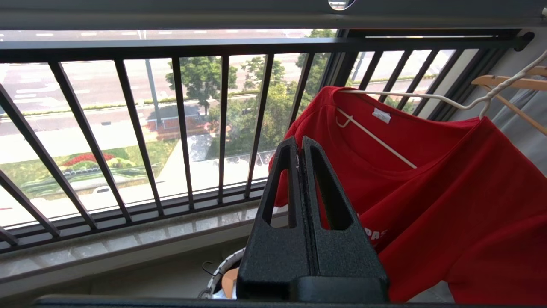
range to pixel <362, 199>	447 millimeters
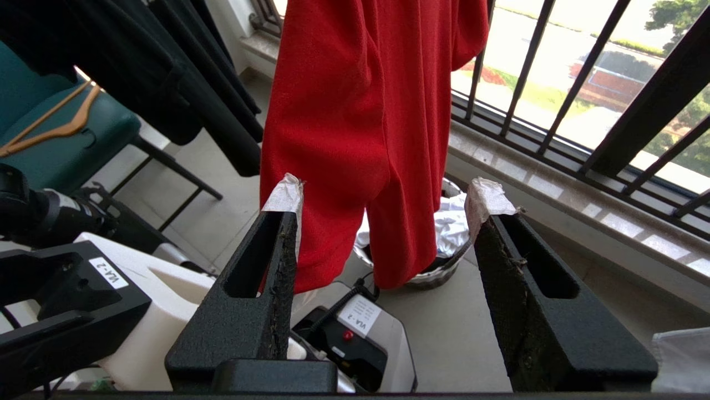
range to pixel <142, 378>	253 millimeters
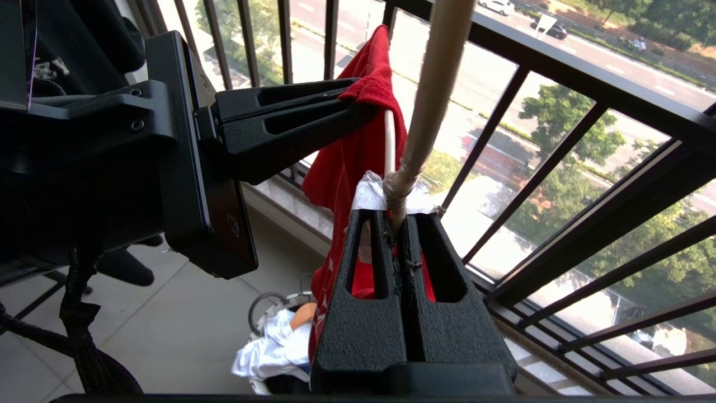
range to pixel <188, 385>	1171 millimeters
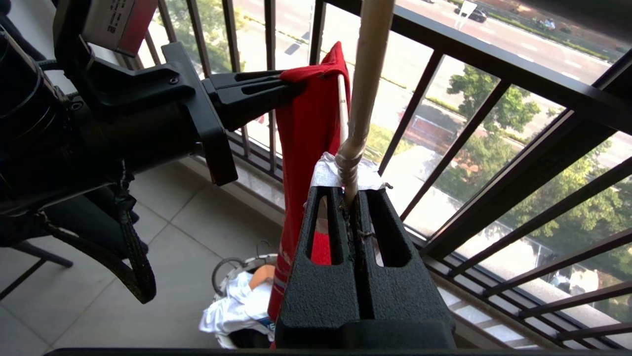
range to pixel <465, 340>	1157 millimeters
